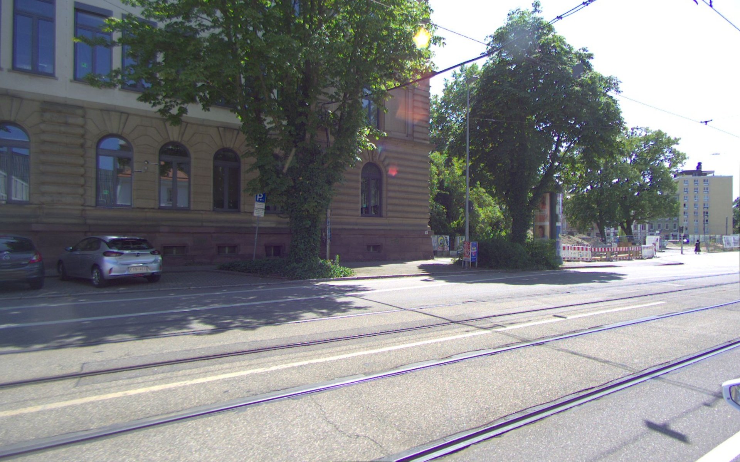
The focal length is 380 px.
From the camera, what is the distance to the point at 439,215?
92.9 ft

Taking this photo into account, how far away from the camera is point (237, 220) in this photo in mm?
18313

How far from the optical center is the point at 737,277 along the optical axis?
1435cm

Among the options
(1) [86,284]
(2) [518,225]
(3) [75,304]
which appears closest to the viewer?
(3) [75,304]

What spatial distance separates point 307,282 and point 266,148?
15.9ft

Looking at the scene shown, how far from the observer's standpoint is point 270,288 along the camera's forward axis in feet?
37.4

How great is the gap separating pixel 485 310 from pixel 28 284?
465 inches

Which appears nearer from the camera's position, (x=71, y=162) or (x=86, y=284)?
(x=86, y=284)

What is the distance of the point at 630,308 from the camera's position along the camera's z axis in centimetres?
813

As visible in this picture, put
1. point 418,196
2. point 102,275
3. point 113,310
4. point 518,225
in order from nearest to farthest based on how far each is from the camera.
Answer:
point 113,310
point 102,275
point 518,225
point 418,196

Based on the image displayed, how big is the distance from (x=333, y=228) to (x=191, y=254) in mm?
6964

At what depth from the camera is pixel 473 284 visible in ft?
39.9

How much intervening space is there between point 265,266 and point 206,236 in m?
5.21

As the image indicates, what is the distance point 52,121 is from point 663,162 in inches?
3424

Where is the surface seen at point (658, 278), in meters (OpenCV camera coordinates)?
(10.89, 1.62, 14.47)

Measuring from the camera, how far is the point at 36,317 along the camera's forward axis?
724 cm

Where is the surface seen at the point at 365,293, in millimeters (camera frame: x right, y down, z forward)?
(-185, 1558, 10293)

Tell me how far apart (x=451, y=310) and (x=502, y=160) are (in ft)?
41.5

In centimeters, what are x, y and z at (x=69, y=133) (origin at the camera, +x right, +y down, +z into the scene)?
(-1188, -380, 1485)

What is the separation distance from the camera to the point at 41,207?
47.5 ft

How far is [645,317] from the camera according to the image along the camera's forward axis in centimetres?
737

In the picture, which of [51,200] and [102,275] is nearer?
[102,275]

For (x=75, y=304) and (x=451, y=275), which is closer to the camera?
(x=75, y=304)
